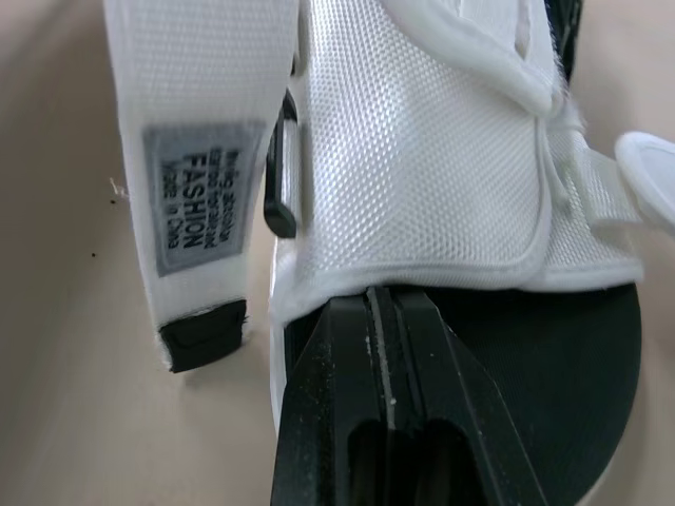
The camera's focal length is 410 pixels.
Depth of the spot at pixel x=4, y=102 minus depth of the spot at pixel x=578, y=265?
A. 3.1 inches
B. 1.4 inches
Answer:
A.
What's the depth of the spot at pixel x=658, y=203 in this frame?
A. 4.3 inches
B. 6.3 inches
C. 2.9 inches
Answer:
A.
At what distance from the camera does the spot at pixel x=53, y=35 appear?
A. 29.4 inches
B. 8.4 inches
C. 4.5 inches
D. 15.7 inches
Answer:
B.
